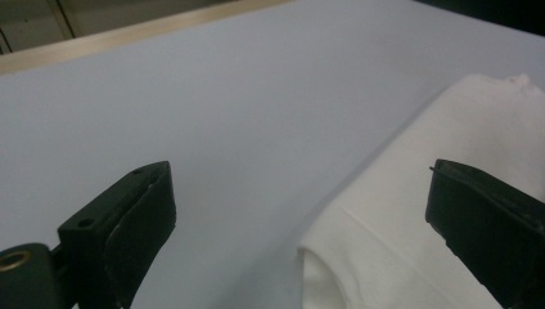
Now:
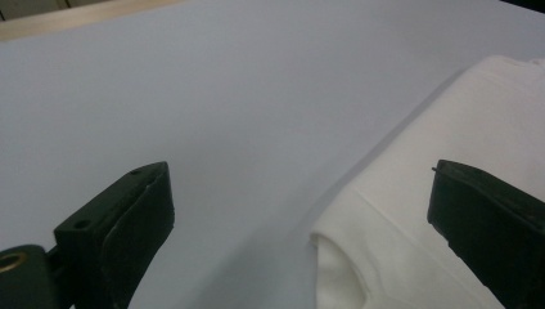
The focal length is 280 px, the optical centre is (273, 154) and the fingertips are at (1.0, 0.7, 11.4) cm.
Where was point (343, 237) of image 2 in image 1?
[327, 251]
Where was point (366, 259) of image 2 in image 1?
[349, 271]
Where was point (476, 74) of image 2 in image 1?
[455, 92]
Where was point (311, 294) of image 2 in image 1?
[298, 306]
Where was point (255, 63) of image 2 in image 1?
[250, 84]
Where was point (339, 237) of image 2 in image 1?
[323, 251]
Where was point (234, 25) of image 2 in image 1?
[231, 48]
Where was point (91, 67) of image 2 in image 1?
[94, 94]
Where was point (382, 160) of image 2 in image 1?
[366, 176]
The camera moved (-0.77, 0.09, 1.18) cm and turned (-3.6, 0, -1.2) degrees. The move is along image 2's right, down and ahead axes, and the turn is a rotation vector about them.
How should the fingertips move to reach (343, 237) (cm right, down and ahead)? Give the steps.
Same point in image 1: (327, 251)
Lens distortion: small
Corrected for the turn = (327, 251) rotated by (3.6, 0, 1.2) degrees = (324, 233)
Disparity in x = 324 - 343 = -19 px
Pixels from centre = 324 - 273 = 51 px
Depth = (focal length · move right - pixels from centre · move ahead) / disparity = (280 · (-0.77) - 51 · 1.18) / (-19) = (-215.6 - 60.18) / (-19) = -275.78 / (-19) = 14.5 cm
Right of the camera = (x - centre x) · depth / focal length = (343 - 273) · 14.5 / 280 = 3.6 cm
Down from the camera = (y - centre y) · depth / focal length = (237 - 154) · 14.5 / 280 = 4.3 cm
From the fingertips = (right, down, depth) - fingertips = (3.6, 4.3, 14.5) - (1.0, 0.7, 11.4) = (2.6, 3.6, 3.1) cm
Between the fingers? no
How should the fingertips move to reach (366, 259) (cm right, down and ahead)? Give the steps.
Same point in image 1: (349, 271)
Lens distortion: small
Corrected for the turn = (349, 271) rotated by (3.6, 0, 1.2) degrees = (345, 252)
Disparity in x = 345 - 366 = -21 px
Pixels from centre = 345 - 273 = 72 px
Depth = (focal length · move right - pixels from centre · move ahead) / disparity = (280 · (-0.77) - 72 · 1.18) / (-21) = (-215.6 - 84.96) / (-21) = -300.56 / (-21) = 14.3 cm
Right of the camera = (x - centre x) · depth / focal length = (366 - 273) · 14.3 / 280 = 4.7 cm
Down from the camera = (y - centre y) · depth / focal length = (259 - 154) · 14.3 / 280 = 5.4 cm
From the fingertips = (right, down, depth) - fingertips = (4.7, 5.4, 14.3) - (1.0, 0.7, 11.4) = (3.7, 4.7, 2.9) cm
Between the fingers? no
